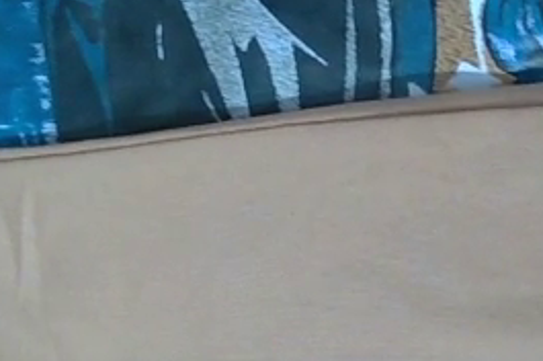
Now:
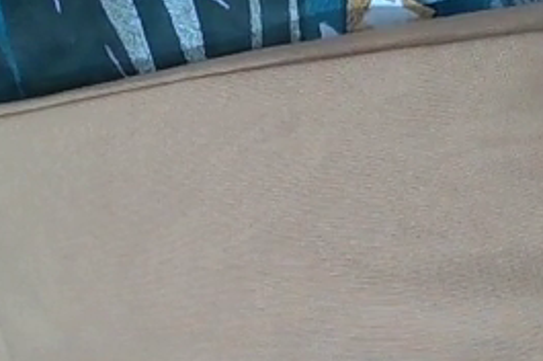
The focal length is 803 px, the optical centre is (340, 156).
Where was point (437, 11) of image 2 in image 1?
[519, 79]
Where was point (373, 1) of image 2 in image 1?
[461, 67]
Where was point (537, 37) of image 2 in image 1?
out of view
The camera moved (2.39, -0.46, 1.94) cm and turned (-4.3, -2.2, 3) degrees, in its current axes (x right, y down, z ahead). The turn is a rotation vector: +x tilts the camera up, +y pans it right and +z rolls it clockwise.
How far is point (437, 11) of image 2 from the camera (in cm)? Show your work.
Match in image 1: (519, 79)
Lens distortion: small
Without the rotation = (519, 79) rotated by (4.3, 2.2, -3) degrees = (548, 6)
Disparity in x = 548 - 437 = 111 px
Pixels from centre = 548 - 340 = 208 px
Depth = (focal length * move right - pixels from centre * move ahead) / disparity = (803 * 2.39 - 208 * 1.94) / 111 = (1919.17 - 403.52) / 111 = 1515.65 / 111 = 13.7 cm
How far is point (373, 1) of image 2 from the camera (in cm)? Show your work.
Match in image 1: (461, 67)
Lens distortion: small
Without the rotation = (461, 67) rotated by (4.3, 2.2, -3) degrees = (488, -3)
Disparity in x = 488 - 373 = 115 px
Pixels from centre = 488 - 340 = 148 px
Depth = (focal length * move right - pixels from centre * move ahead) / disparity = (803 * 2.39 - 148 * 1.94) / 115 = (1919.17 - 287.12) / 115 = 1632.05 / 115 = 14.2 cm
